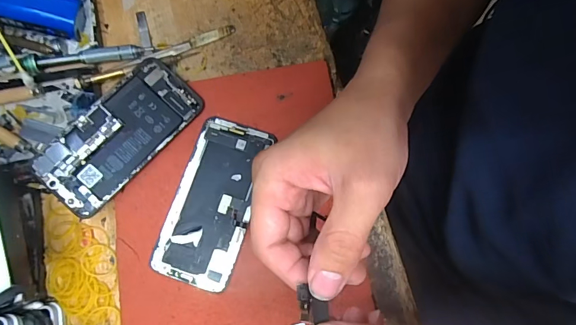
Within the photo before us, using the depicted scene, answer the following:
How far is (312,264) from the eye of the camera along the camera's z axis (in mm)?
205

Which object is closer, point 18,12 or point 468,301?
point 18,12

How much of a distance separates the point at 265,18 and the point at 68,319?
31.6 centimetres

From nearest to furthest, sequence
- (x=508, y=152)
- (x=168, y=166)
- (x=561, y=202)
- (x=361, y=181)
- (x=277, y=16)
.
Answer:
(x=361, y=181), (x=561, y=202), (x=508, y=152), (x=168, y=166), (x=277, y=16)

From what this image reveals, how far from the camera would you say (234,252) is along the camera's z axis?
1.049ft

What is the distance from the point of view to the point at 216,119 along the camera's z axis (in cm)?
34.6

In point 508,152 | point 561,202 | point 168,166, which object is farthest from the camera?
point 168,166

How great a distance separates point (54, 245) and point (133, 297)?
3.28 inches

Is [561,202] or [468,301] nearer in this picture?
[561,202]

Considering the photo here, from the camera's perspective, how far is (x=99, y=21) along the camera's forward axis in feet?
1.225

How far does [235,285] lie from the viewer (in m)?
0.315

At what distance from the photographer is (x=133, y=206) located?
0.332 meters

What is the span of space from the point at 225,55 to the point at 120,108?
0.354 feet

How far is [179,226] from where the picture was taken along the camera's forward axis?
1.065 feet

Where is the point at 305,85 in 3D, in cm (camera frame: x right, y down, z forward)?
(1.6, -7.1, 35.5)

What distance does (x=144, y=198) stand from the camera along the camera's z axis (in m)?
0.334

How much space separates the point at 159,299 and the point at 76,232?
93 millimetres

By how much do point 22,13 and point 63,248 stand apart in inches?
8.07

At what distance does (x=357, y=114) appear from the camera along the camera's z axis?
21.3cm

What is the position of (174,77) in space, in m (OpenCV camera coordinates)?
(-0.103, -0.077, 0.348)

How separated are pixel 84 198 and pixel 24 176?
63mm

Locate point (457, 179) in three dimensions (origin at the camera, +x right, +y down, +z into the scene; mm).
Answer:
(159, 16, 365)

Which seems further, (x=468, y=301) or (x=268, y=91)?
(x=468, y=301)
